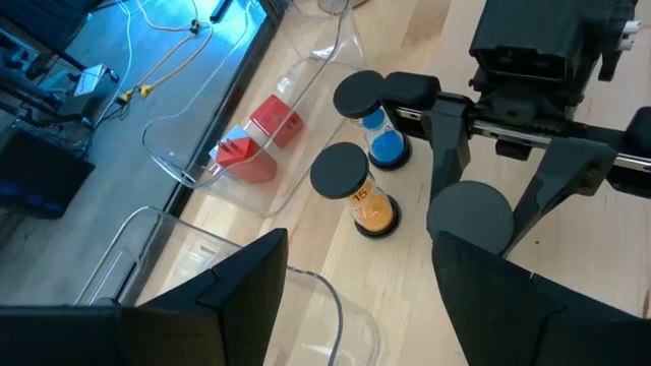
What's the red block seen at [272, 112]'s width? Answer in cm.

about 4 centimetres

Can I get the width of the black cap seen at [340, 167]? Answer in cm.

about 5 centimetres

distance from camera to the red block seen at [272, 112]? Answer in cm.

about 42 centimetres

